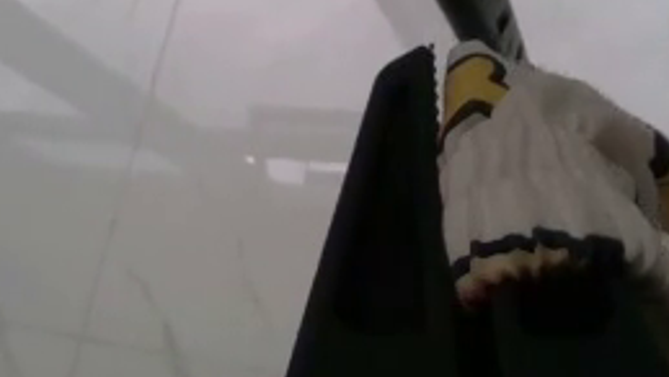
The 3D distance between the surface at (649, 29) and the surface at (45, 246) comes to 0.93 m.
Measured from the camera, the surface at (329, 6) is 1.24 m away.
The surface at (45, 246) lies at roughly 1.30 m from the camera.
